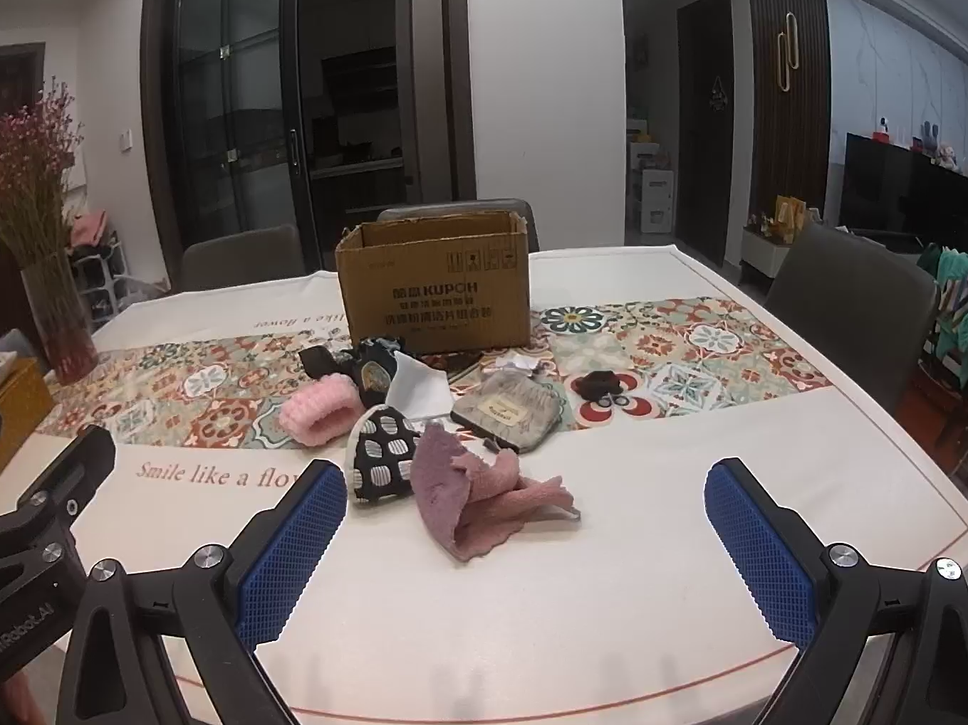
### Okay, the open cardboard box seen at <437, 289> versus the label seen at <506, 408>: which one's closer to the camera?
the label

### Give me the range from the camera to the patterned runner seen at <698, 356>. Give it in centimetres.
about 53.2 cm

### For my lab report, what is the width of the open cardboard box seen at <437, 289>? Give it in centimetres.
about 23.1 cm

